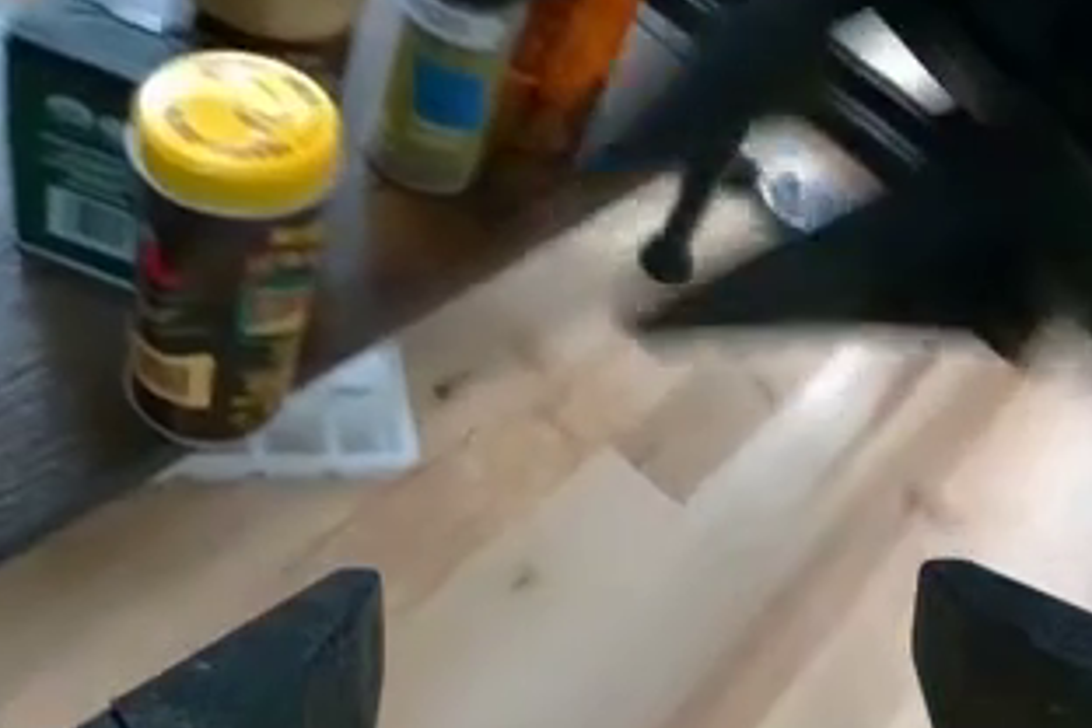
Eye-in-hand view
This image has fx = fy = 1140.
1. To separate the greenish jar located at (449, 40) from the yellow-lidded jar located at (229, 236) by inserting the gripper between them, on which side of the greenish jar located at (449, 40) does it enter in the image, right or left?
left
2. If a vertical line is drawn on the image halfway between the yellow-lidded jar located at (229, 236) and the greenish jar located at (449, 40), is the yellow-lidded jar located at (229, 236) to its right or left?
left
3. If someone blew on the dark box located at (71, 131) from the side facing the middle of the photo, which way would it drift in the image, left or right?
left
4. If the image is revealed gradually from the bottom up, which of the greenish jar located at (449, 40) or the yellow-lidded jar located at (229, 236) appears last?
the greenish jar
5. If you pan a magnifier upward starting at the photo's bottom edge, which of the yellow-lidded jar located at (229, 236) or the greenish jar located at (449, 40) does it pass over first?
the yellow-lidded jar
